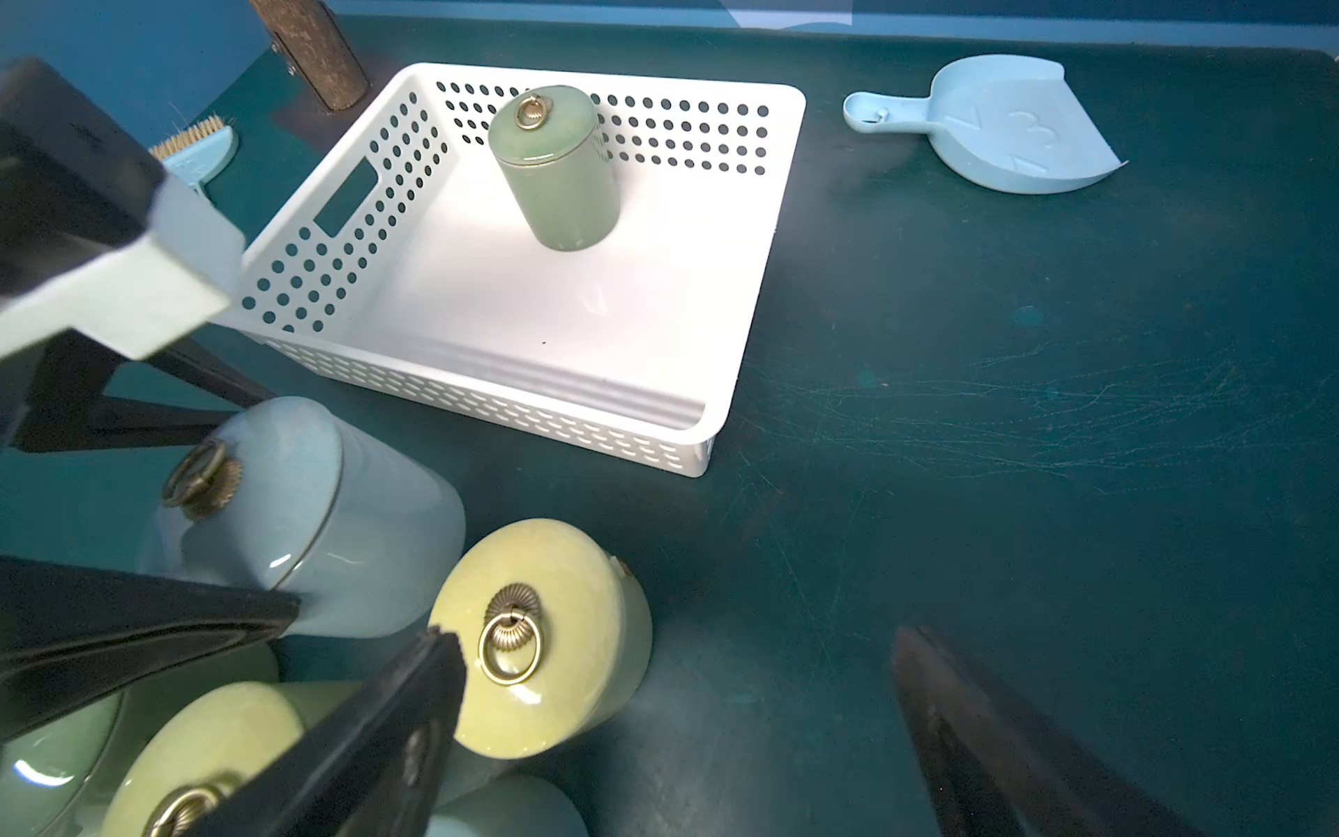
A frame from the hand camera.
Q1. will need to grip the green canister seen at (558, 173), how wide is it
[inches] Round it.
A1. About 3 in.

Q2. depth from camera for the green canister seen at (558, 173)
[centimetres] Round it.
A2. About 33 cm.

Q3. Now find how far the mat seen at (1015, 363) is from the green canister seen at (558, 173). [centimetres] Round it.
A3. About 34 cm.

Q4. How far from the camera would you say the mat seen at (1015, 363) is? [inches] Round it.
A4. About 12 in.

